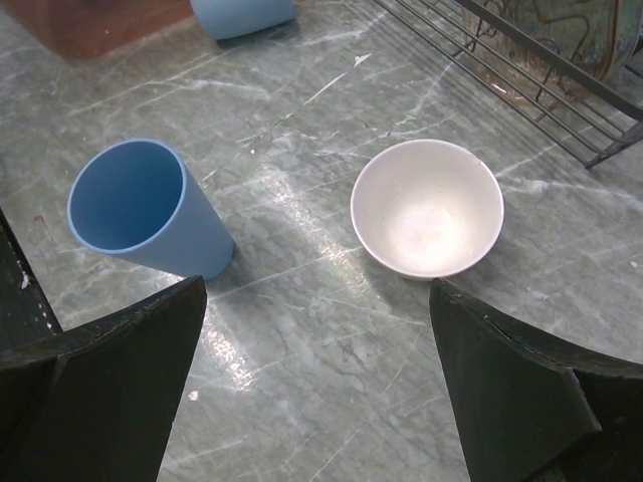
In standard image coordinates, is the x value of the plain bowl at pixel (x=427, y=206) greater than half the image width?
Answer: Yes
Does the plain bowl at pixel (x=427, y=206) lie within pixel columns width / 2 to width?
Answer: Yes
Were the light-blue cup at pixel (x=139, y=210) dragged directly away from the gripper, would it drift left or right in this view?
Answer: Left
